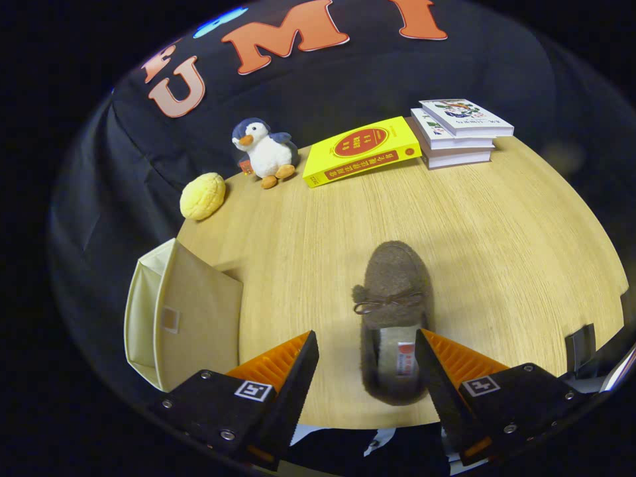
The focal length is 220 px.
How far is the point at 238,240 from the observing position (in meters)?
0.497

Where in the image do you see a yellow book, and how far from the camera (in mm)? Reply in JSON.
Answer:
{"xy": [361, 150], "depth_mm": 427}

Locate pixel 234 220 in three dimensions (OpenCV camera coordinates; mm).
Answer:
(-229, -57, 558)

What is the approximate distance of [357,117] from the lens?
1.952 feet

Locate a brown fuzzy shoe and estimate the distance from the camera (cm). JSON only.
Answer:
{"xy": [393, 291], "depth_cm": 20.7}

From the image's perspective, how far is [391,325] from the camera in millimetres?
184

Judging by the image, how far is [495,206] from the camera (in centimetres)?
28.0

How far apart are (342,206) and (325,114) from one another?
0.434 m

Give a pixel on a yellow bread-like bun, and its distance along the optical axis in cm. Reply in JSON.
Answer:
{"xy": [203, 196], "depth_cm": 57.8}

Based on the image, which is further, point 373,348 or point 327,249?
point 327,249

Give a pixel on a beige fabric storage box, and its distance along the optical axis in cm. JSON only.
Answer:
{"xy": [187, 318], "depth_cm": 25.1}

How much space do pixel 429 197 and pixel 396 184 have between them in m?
0.077

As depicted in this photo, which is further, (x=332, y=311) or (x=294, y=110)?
(x=294, y=110)

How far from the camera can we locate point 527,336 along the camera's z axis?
14.4 centimetres

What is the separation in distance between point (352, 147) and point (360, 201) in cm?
16.6

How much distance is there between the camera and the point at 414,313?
0.182 meters

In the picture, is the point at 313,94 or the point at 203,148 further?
the point at 203,148

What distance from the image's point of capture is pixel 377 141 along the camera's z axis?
42.2 cm

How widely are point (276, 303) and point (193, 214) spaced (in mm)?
459

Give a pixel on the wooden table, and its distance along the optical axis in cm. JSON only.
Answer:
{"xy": [501, 252], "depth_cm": 23.2}

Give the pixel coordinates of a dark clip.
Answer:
(580, 346)

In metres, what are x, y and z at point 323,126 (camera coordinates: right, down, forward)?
(-0.001, -0.433, 0.650)

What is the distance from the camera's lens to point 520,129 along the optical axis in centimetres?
39.8
